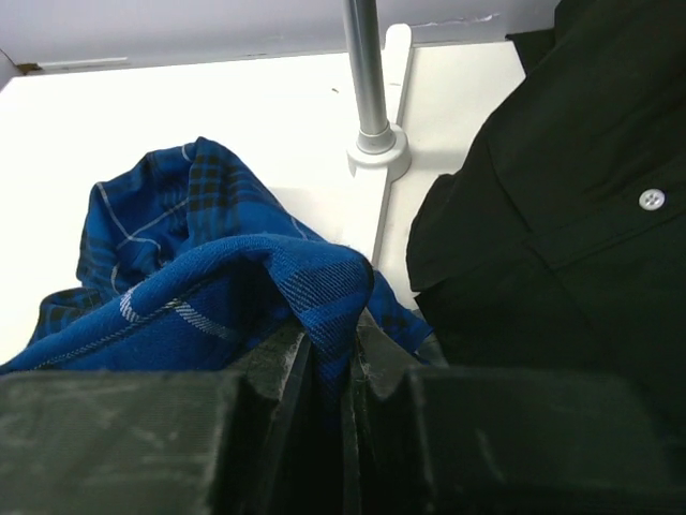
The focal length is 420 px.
1. How far back from the black buttoned garment at pixel (567, 204) is the metal pole at pixel (370, 97) along the optical axis? (Unit: inches) Round it.
3 inches
2. How distant is the metal pole at pixel (370, 97) from the black buttoned garment at pixel (567, 204)? (Unit: inches) Round it.
6 inches
3. Tell me whether pixel (105, 100) is closer to the camera than pixel (464, 282).
No
4. Seen from the camera, which is farther off, pixel (404, 140) or pixel (137, 336)?
Pixel (404, 140)
5. which of pixel (565, 26) and pixel (282, 359) does the camera see from farther away
Pixel (565, 26)
